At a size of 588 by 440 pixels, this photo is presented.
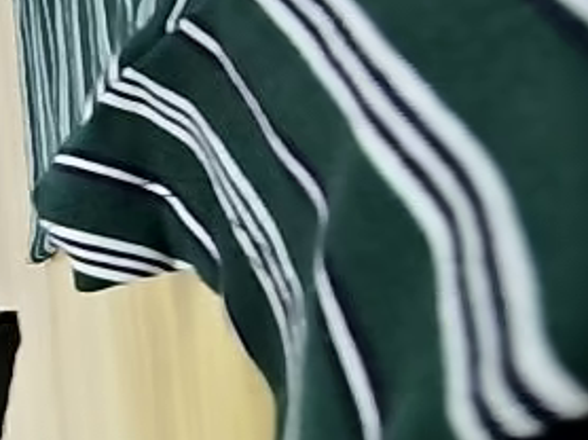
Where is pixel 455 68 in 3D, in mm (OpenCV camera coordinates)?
(17, -17, 78)

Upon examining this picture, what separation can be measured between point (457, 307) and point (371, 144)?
23mm

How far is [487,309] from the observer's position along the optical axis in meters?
0.07

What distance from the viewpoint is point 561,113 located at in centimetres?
6.8

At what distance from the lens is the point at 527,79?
71 mm

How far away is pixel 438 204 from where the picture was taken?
0.257 ft

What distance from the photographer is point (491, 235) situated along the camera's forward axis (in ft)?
0.24

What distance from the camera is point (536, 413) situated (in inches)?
2.75

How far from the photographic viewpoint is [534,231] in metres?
0.07

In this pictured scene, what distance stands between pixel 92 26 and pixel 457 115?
14.8cm

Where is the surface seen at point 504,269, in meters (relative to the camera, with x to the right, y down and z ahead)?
(0.021, 0.005, 0.073)

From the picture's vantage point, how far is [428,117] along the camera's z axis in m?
0.08

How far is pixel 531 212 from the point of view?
7.1 centimetres

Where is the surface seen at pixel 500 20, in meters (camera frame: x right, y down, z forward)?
(0.021, -0.020, 0.074)
